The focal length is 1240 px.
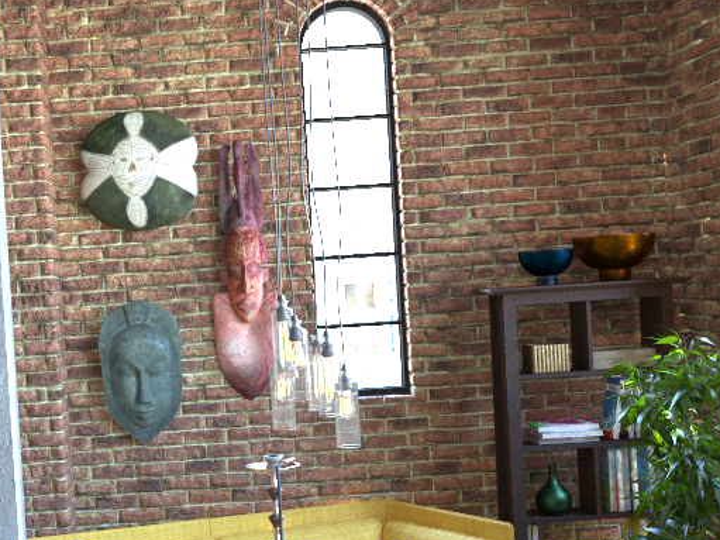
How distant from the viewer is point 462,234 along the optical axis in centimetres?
567

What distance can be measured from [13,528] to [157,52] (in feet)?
7.92

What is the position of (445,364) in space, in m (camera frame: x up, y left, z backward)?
(-0.42, -0.37, -5.65)

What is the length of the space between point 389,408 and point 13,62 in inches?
87.5

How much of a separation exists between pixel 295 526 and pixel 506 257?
1.50 metres

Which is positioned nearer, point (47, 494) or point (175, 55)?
point (47, 494)

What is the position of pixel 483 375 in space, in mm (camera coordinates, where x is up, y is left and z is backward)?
(-470, -535, -5679)

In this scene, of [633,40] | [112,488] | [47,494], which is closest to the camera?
[47,494]

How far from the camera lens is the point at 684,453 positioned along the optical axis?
4456 mm

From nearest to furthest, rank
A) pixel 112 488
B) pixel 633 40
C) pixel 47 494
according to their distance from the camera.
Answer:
pixel 47 494, pixel 112 488, pixel 633 40

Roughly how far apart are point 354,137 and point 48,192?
4.75 ft

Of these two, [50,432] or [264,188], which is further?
[264,188]

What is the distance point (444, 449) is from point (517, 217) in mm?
1069

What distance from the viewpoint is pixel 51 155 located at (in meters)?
5.28

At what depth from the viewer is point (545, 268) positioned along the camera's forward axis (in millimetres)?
5358

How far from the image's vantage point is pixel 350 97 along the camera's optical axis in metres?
5.74

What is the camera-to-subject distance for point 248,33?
5540 mm

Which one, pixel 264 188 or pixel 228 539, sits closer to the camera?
pixel 228 539

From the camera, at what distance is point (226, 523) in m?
5.28

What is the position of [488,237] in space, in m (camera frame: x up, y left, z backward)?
(0.14, -0.55, -5.69)

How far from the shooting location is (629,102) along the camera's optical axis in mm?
5796

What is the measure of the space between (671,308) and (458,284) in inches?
34.1

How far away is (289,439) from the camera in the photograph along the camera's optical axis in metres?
5.55
